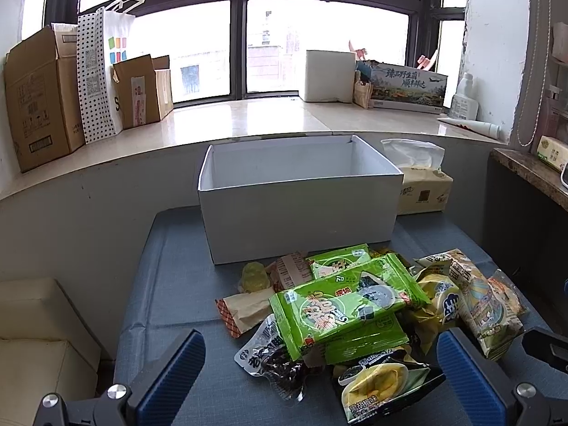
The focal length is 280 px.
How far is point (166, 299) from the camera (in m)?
0.335
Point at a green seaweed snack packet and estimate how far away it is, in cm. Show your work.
Pixel: (317, 311)
Edges: (279, 329), (409, 274)
Apparent size = sqrt((409 - 279)^2 + (329 - 274)^2) = 141 px
True size: about 14.5 cm
Distance from the camera = focal length * true size / apparent size = 280 * 14.5 / 141 = 28.8 cm
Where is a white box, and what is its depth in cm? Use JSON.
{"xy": [276, 197], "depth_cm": 35.8}
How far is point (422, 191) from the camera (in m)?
0.506
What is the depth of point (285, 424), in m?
0.227
